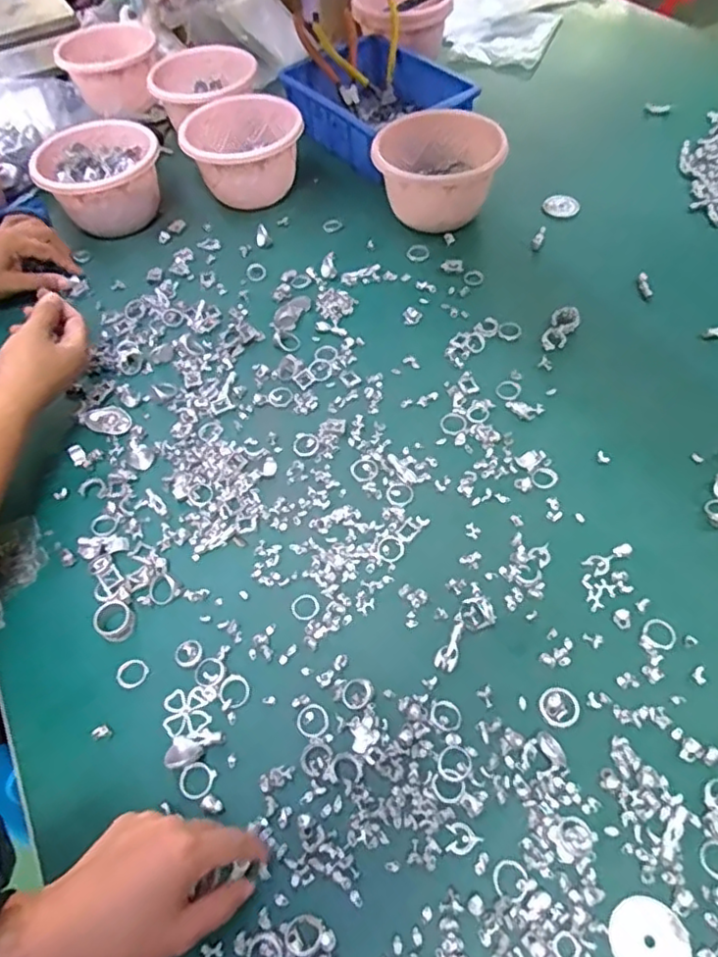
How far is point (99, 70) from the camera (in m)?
0.906
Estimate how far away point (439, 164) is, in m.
0.686
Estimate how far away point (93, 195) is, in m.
0.729
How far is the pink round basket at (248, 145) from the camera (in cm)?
78.0
